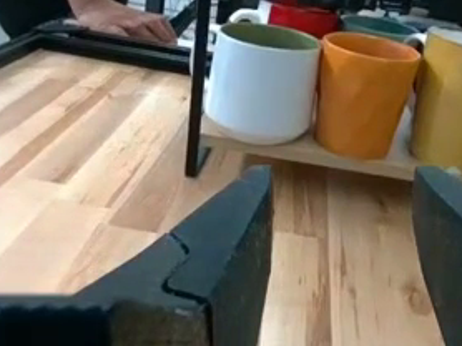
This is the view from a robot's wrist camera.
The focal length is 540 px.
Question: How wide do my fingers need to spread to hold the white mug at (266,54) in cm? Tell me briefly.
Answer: Maybe 9.7 cm.

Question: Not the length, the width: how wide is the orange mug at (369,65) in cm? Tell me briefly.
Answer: That'd be about 7.6 cm.

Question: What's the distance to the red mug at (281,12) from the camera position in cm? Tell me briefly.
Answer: Depth: 55.0 cm.

